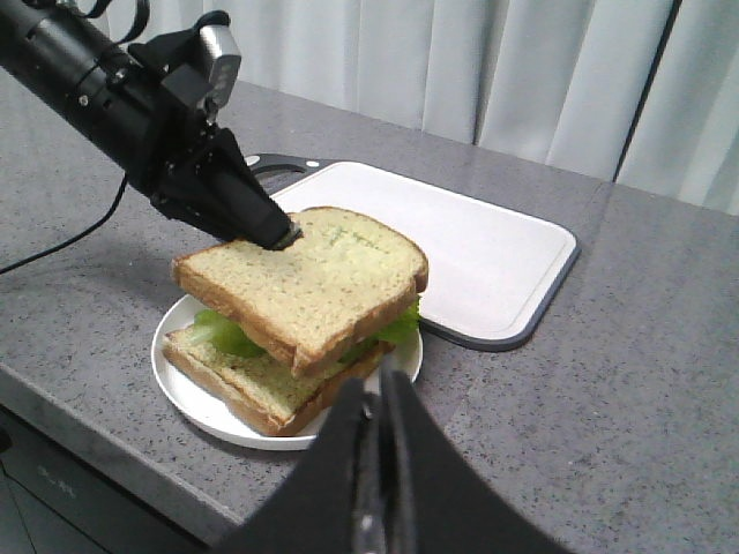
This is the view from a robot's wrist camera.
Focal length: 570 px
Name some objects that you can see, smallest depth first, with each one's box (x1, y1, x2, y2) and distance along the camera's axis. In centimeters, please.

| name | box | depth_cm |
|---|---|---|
| sandwich | [163, 207, 428, 436] | 31.4 |
| white plate | [151, 295, 423, 450] | 35.7 |
| white cutting board | [273, 162, 578, 351] | 51.7 |

